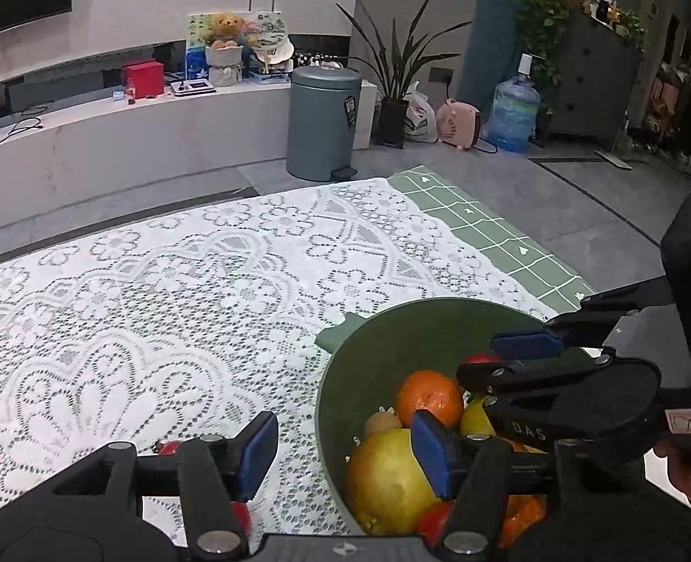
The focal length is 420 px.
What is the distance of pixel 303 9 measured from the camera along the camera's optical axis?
60.46 inches

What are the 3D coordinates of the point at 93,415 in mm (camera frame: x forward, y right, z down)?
(256, -186, 95)

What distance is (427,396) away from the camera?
0.852 feet

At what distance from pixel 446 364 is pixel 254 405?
0.140m

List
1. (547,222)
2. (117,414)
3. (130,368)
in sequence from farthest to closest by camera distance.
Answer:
(547,222) → (130,368) → (117,414)

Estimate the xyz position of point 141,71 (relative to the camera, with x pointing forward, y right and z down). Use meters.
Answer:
(1.254, -0.727, -0.775)

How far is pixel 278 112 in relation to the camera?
4.968 feet

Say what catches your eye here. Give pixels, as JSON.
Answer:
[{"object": "lace tablecloth", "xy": [115, 308]}]

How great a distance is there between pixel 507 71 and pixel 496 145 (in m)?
0.562

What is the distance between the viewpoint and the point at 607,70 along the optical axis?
90.49 inches

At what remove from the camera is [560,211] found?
166.4cm

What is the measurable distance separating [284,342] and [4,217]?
1.419 meters

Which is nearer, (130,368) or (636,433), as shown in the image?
(636,433)

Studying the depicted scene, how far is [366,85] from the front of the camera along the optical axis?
162.1 centimetres

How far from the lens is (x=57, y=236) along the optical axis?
3.701 ft

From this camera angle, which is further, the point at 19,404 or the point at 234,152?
the point at 234,152

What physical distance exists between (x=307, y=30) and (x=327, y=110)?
58.1 centimetres

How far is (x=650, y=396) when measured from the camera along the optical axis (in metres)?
0.117
